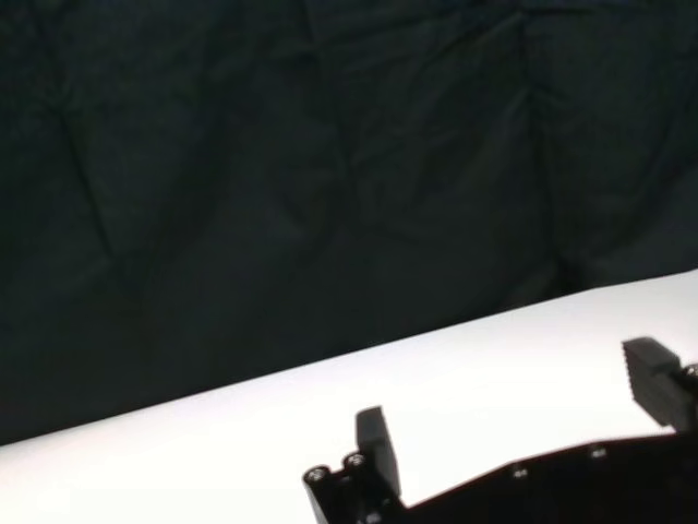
**what is the distance from camera to the spot at (x=450, y=276) minus the distance to the spot at (x=219, y=63)**
~3.3 in

**Give me the direct distance from the spot at (x=530, y=342) to the spot at (x=450, y=276).**
~3.9 in

**Let me check the distance from the spot at (x=29, y=171) to the spot at (x=371, y=66).**
~11.1 in

**What's the camera's distance to the spot at (x=29, y=171)?**
~20.5 in

**Estimate depth: the spot at (x=149, y=51).**
~19.7 in

**depth from camera for the spot at (x=530, y=342)**
~20.7 in

**How far off is the spot at (x=371, y=66) from whoever took this picture?**
~20.3 in

**From the spot at (x=149, y=51), how far is the spot at (x=325, y=430)?**
~12.2 in

